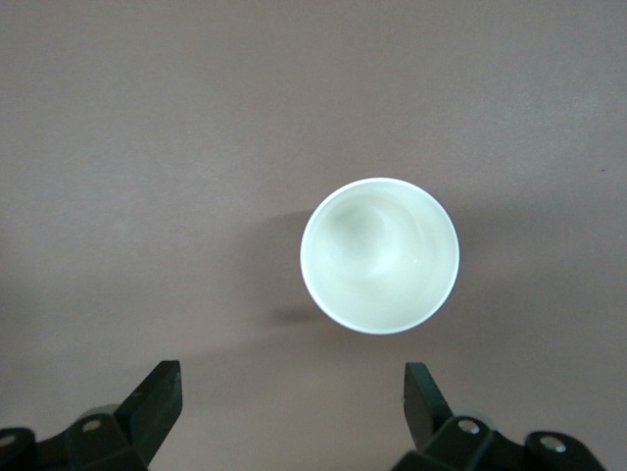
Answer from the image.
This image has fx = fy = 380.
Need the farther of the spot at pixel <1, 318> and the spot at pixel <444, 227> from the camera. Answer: the spot at pixel <1, 318>
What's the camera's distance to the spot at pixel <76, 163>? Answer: 26.1 cm
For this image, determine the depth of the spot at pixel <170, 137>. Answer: 26.1 cm
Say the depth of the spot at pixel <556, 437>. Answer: 9.9 cm
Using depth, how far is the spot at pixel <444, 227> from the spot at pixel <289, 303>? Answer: 12.6 cm
